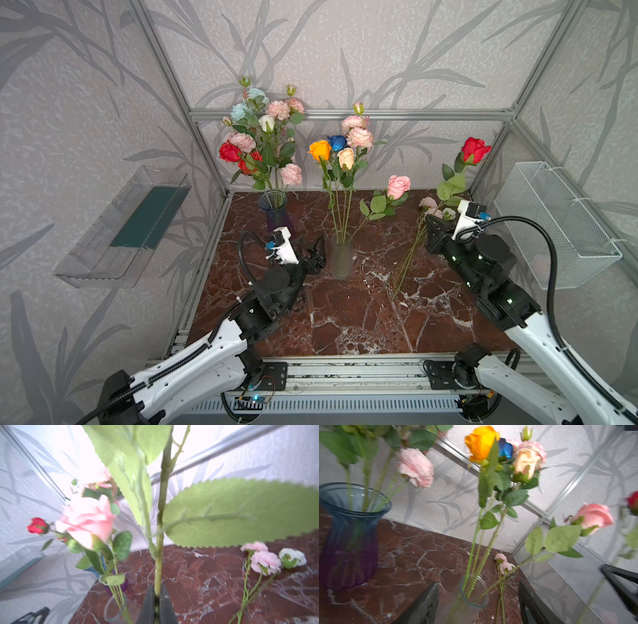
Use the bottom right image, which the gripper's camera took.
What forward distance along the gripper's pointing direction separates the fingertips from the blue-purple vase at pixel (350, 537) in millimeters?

130

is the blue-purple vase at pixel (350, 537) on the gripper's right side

No.

